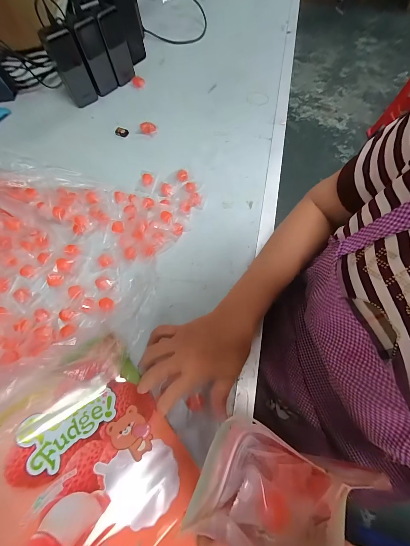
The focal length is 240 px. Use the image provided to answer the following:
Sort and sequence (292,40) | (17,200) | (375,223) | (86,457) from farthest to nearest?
(292,40) → (17,200) → (86,457) → (375,223)

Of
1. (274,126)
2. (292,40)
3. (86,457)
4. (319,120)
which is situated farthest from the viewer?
(319,120)

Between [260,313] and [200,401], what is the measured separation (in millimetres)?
130

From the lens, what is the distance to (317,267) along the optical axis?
0.279 metres

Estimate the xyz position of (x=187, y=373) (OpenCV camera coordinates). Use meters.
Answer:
(-0.020, 0.111, 0.266)

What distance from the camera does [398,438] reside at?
0.590ft

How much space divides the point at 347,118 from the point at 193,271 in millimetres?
1716

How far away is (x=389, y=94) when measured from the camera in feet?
5.156

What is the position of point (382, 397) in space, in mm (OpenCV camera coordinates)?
(138, 97, 186)

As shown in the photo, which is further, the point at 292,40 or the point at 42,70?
the point at 292,40

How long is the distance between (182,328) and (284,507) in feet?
0.601

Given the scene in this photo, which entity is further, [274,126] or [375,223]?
[274,126]

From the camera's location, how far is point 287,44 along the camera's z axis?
65.3 cm

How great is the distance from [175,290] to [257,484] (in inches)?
9.74

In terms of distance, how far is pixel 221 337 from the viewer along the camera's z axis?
0.285 meters

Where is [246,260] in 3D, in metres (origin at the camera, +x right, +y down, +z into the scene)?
(0.065, -0.020, 0.379)

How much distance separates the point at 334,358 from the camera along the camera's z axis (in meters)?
0.229

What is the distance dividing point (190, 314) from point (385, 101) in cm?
206.0

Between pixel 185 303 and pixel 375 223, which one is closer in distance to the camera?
pixel 375 223

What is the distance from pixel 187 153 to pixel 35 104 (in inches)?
16.27

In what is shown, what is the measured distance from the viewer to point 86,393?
0.278 m

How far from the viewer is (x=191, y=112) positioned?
20.98 inches

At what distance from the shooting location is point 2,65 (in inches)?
21.36
